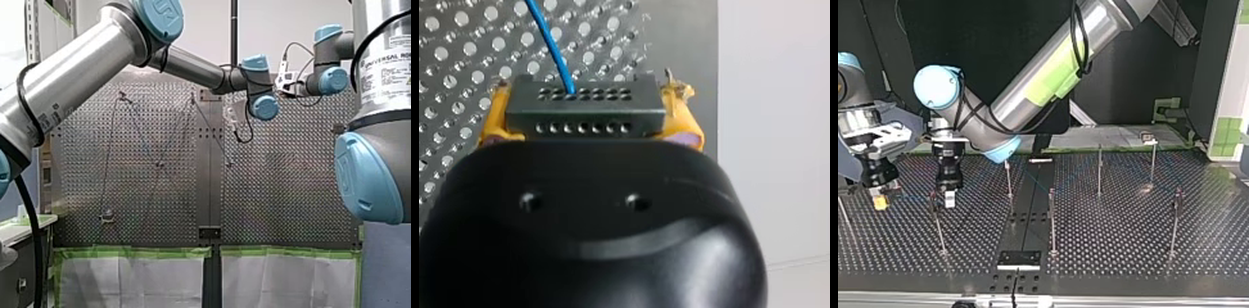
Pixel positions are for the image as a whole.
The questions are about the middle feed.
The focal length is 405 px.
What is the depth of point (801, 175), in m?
0.563
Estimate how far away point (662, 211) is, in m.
0.076
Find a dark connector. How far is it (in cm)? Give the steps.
Position in the image: (586, 112)
Edge pixels: (506, 106), (663, 106)
Apparent size = 663 - 506 = 157 px
Physical size ≈ 4.7 cm
Distance = focal length · physical size / apparent size = 405 · 4.7 / 157 = 12.1 cm
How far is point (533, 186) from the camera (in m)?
0.082
